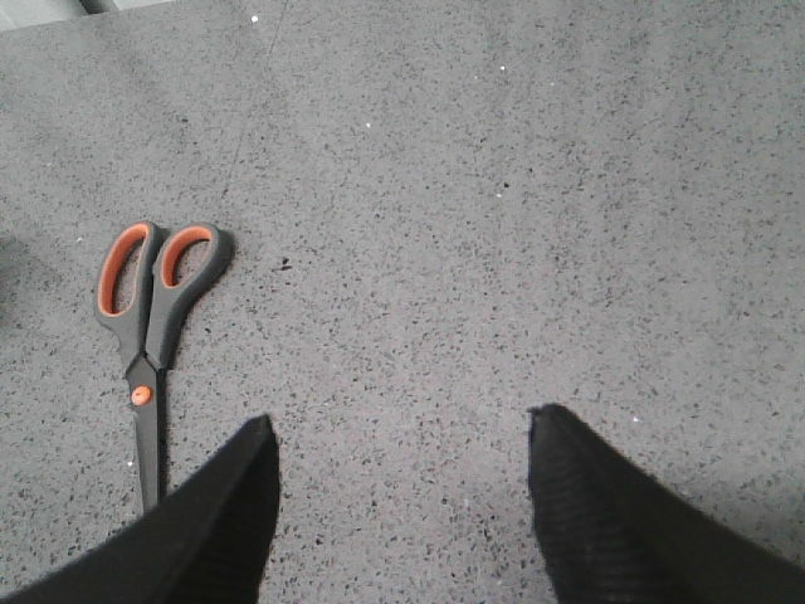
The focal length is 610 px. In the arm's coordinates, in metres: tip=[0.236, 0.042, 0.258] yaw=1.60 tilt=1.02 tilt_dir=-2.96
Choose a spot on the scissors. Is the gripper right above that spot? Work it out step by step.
Scissors: pixel (146, 327)
Where the gripper would land: (512, 598)
Gap right in the picture ≈ -0.180 m
Gap up in the picture ≈ 0.145 m
Picture right, in the arm's axes = (cos(yaw), sin(yaw)) = (cos(1.60), sin(1.60)) = (-0.029, 1.000)
Picture up, in the arm's axes = (-sin(yaw), cos(yaw)) = (-1.000, -0.029)
Move = gap right · picture right + gap up · picture up = -0.180 · (-0.029, 1.000) + 0.145 · (-1.000, -0.029) = (-0.140, -0.184) m
New position = tip + move = (0.236, 0.042) + (-0.140, -0.184) = (0.096, -0.142) m
Length of the move = √((-0.140)² + (-0.184)²) = 0.231 m
Lined up (within 0.02 m)? 0.231 ≥ 0.02, so no
